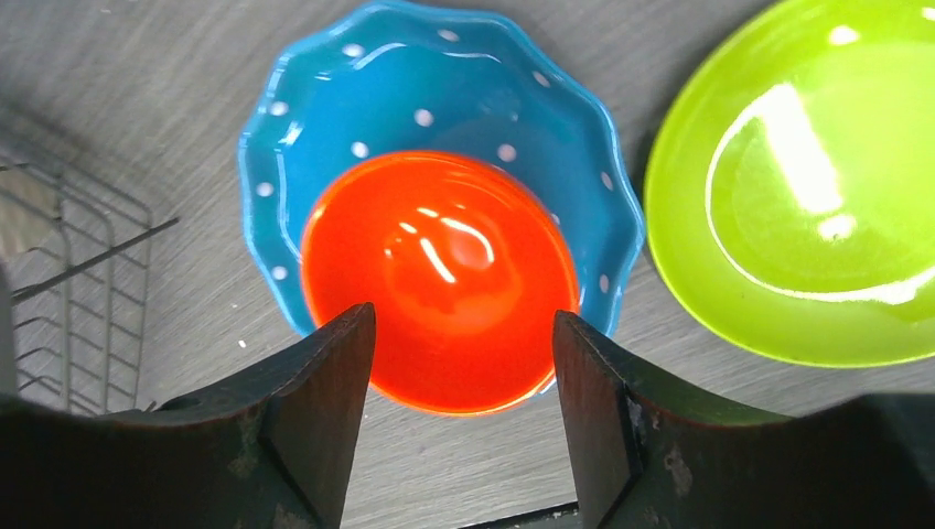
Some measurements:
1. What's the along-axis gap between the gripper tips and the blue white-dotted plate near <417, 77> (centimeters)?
11.5 cm.
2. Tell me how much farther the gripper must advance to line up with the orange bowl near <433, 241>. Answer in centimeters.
5.3 cm.
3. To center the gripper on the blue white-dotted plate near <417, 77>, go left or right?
Left.
